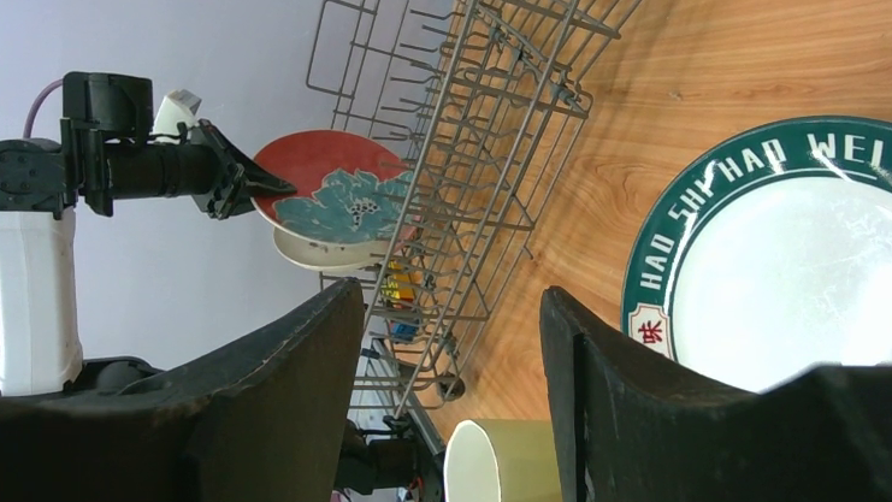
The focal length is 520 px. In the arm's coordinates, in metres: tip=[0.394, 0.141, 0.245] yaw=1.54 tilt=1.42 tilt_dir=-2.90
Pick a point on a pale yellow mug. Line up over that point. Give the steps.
Pale yellow mug: at (502, 480)
Going straight down, the gripper lands at: (833, 342)
Error right in the image ~ -0.178 m
Error up in the image ~ -0.066 m
Image right, in the arm's axes = (cos(yaw), sin(yaw)) = (cos(1.54), sin(1.54)) = (0.031, 1.000)
Image up, in the arm's axes = (-sin(yaw), cos(yaw)) = (-1.000, 0.031)
Move = error right * image right + error up * image up = -0.178 * (0.031, 1.000) + (-0.066) * (-1.000, 0.031) = (0.060, -0.180) m
Target = tip + move = (0.394, 0.141) + (0.060, -0.180) = (0.454, -0.039) m
Length of the move = sqrt(0.060**2 + (-0.180)**2) = 0.190 m
Lined up before the move (within 0.02 m)? 0.190 >= 0.02, so no
